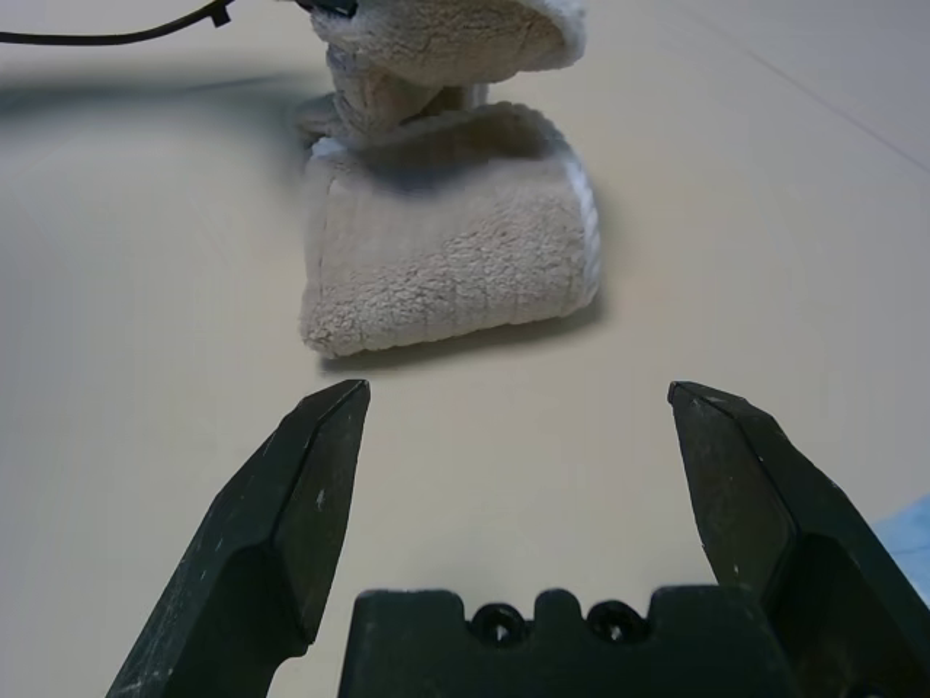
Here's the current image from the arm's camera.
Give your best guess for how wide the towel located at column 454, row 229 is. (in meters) 0.130 m
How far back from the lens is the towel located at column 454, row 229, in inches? 9.7 in
